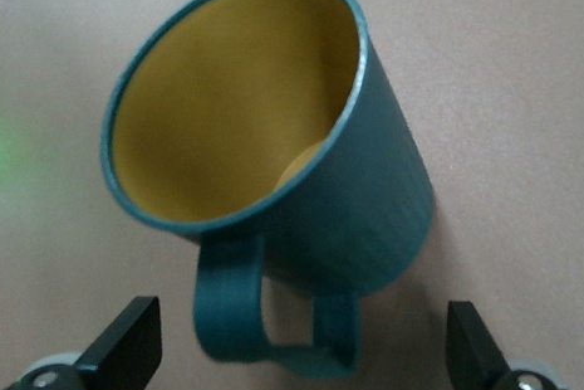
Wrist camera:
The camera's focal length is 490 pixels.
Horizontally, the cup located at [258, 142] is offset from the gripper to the left.
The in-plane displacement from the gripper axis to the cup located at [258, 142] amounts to 2.1 cm left and 5.9 cm up.
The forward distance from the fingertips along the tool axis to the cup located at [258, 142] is 3.8 cm.
